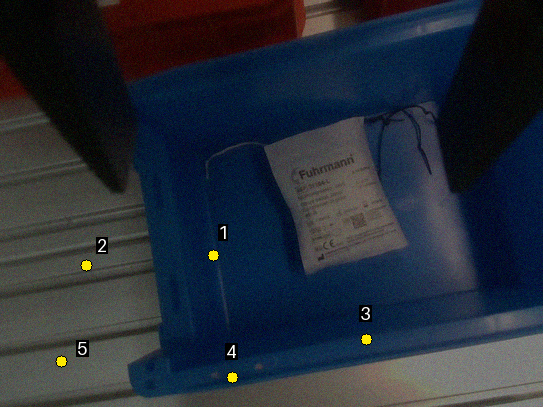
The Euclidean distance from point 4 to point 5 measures eighteen centimetres.
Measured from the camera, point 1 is thirty-five centimetres away.
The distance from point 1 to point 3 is fifteen centimetres.
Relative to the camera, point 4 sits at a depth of twenty-four centimetres.
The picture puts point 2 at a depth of thirty-seven centimetres.
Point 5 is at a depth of thirty-six centimetres.
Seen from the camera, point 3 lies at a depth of twenty-three centimetres.
